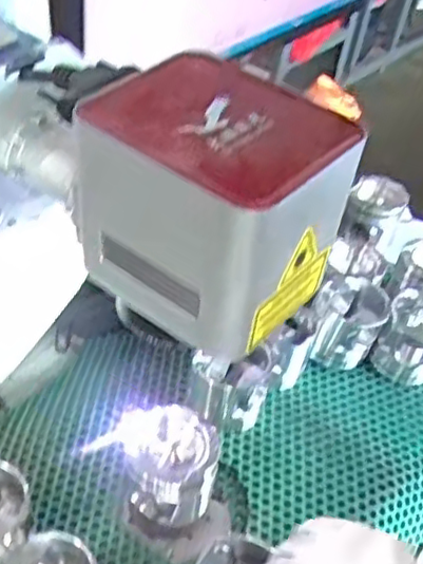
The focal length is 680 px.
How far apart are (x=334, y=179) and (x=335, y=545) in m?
0.242

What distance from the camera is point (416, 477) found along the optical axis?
2.224 ft

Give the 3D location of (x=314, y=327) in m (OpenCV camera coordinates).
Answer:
(0.109, 0.050, 0.725)

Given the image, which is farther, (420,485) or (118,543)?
(420,485)

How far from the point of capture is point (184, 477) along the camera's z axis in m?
0.533

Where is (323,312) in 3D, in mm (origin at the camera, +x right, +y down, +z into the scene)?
(116, 33, 717)

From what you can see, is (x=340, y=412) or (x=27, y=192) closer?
(x=27, y=192)

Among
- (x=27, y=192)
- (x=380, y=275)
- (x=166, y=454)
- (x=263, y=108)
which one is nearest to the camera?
(x=263, y=108)

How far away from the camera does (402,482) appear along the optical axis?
0.667 metres

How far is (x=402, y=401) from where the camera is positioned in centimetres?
74.0

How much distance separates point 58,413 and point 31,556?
0.196 meters

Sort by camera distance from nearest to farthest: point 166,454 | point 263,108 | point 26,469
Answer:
1. point 263,108
2. point 166,454
3. point 26,469

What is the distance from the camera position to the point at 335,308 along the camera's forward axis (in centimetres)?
76.9

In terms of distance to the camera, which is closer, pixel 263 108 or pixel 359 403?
pixel 263 108

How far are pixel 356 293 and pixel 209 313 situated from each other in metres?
0.434

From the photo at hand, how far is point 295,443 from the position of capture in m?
0.679

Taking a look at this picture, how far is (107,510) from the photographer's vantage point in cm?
60.1

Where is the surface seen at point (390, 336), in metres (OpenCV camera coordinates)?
(0.193, 0.060, 0.742)

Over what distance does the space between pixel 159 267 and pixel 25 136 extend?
14.2 cm

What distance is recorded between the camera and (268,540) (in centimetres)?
59.5

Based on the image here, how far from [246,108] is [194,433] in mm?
303

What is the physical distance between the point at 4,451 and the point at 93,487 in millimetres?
97

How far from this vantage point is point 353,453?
2.227 ft
